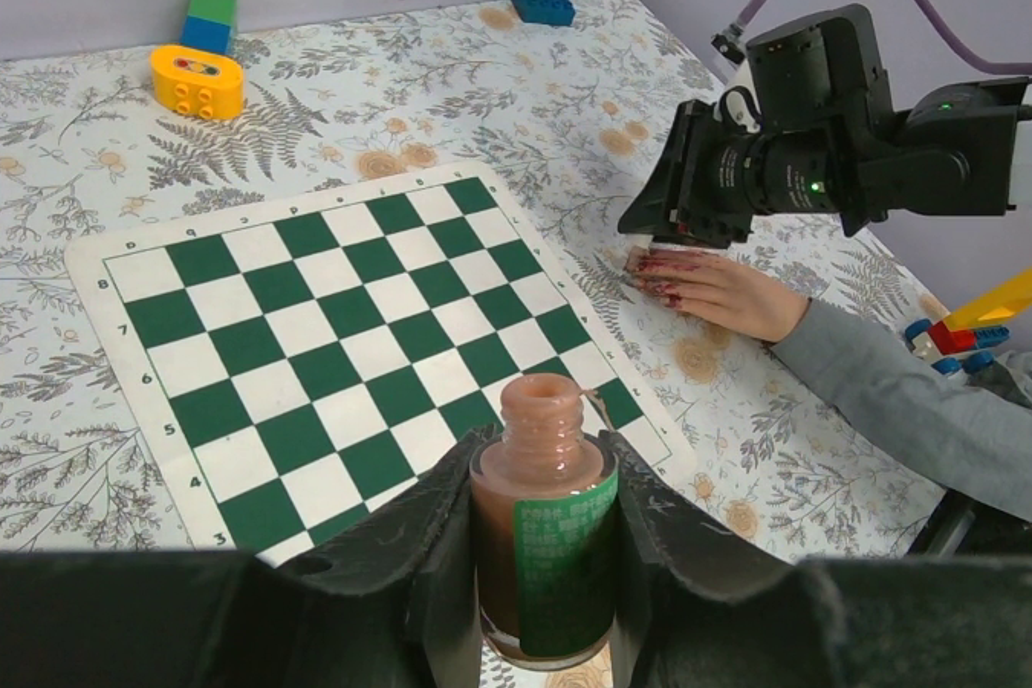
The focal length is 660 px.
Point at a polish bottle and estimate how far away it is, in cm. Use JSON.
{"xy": [545, 488], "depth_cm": 10.7}
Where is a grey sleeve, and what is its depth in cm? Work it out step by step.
Position in the image: (963, 438)
Edge pixels: (900, 462), (944, 378)
Span in the image = sqrt((944 - 900)**2 + (462 - 378)**2) = 95 px
Real span ~ 8.4 cm
Depth = focal length * real span / span in the image = 660 * 8.4 / 95 = 58.4 cm
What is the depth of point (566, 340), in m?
0.529
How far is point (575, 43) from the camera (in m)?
0.762
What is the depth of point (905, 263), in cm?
80.0
